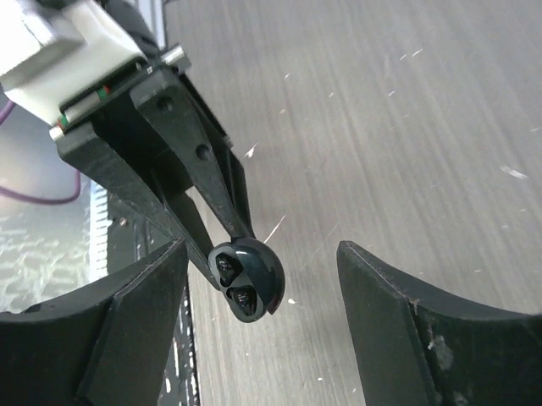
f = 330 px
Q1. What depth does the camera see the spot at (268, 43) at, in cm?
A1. 47.3 cm.

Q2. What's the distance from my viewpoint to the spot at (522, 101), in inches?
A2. 14.4 in.

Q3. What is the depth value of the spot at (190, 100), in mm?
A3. 165 mm.

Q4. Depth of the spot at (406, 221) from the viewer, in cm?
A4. 35.5 cm.

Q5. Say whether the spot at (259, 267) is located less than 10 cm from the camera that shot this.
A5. No.

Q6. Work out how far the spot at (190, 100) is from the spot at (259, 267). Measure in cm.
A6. 9.2 cm.

